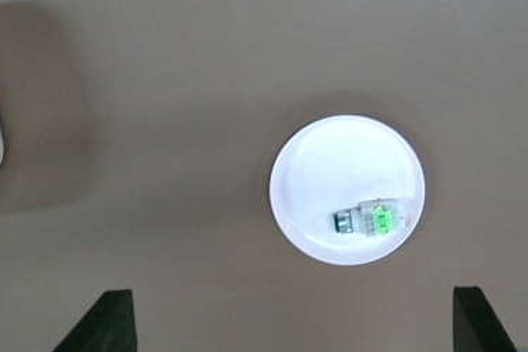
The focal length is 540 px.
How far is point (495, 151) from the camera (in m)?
0.649
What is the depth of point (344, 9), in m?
0.631
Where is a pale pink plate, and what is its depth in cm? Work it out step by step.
Position in the image: (347, 164)
Opposite edges: (270, 189), (425, 189)
Apparent size = 425 - 270 = 155 px
Physical size ~ 18.5 cm
Distance = focal length * physical size / apparent size = 540 * 18.5 / 155 = 64.5 cm
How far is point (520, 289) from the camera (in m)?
0.672
